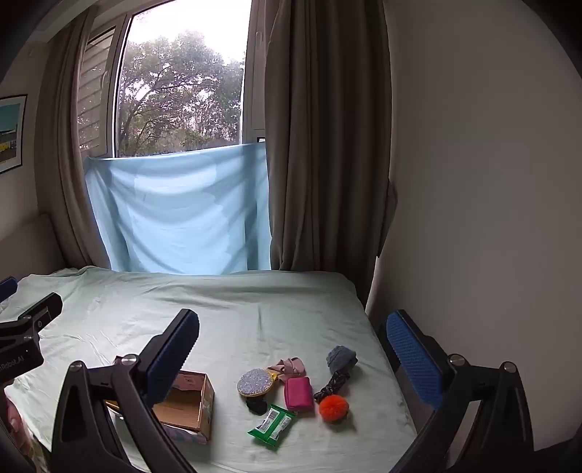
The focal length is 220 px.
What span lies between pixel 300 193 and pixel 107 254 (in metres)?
1.313

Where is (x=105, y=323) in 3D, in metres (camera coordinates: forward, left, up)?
(0.654, 0.776, -0.316)

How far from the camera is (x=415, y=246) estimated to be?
724 millimetres

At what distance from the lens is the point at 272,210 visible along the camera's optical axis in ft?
3.086

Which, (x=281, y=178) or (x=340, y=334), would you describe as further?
(x=281, y=178)

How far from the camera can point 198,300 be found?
848 mm

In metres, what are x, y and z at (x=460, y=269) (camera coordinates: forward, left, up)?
(0.487, -0.469, -0.060)

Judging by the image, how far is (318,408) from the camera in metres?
0.473

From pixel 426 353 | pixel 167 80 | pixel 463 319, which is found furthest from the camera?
pixel 167 80

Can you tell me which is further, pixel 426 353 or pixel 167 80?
pixel 167 80

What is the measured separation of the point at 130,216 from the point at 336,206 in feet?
3.821

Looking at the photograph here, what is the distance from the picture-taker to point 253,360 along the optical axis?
0.622 m

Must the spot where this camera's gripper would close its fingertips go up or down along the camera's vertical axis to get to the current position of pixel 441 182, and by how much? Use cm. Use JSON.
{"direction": "up", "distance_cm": 23.7}

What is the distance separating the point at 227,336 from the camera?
70.9 cm

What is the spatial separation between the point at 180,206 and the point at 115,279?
550 millimetres

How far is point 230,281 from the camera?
36.63 inches

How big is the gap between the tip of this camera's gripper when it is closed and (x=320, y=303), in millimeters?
766

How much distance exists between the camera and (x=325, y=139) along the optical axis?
85.2cm

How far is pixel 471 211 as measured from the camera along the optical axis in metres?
0.437

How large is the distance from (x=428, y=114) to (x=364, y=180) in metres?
0.424

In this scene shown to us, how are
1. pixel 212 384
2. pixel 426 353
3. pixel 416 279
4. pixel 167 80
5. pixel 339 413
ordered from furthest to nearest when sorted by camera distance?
pixel 167 80 > pixel 416 279 > pixel 212 384 > pixel 339 413 > pixel 426 353

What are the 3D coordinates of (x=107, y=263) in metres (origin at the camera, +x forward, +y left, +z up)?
(1.122, 1.230, -0.106)

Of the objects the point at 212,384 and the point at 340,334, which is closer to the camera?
the point at 212,384

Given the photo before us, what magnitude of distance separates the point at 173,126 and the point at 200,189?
1.357 feet

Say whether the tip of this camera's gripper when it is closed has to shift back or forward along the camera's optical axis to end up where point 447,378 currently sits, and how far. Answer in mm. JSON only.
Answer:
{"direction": "back", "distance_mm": 73}

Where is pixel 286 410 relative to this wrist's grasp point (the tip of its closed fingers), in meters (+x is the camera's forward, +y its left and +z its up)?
(0.322, 0.011, -0.372)

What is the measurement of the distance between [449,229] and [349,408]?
56.3 centimetres
